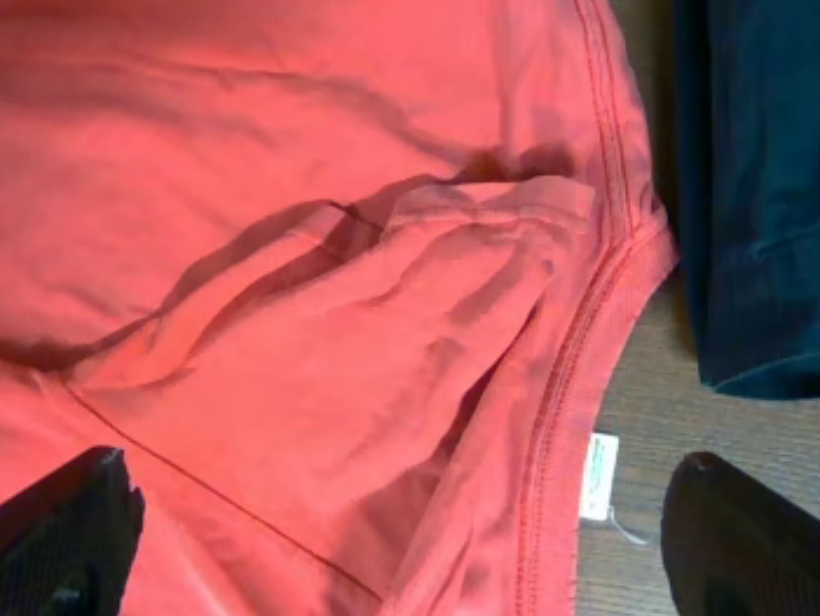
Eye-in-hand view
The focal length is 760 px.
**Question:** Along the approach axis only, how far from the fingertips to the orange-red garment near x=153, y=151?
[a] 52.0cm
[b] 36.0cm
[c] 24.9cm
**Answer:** c

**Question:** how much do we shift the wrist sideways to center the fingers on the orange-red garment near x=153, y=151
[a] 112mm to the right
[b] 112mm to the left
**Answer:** b

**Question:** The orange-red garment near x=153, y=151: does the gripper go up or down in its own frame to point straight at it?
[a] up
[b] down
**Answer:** b

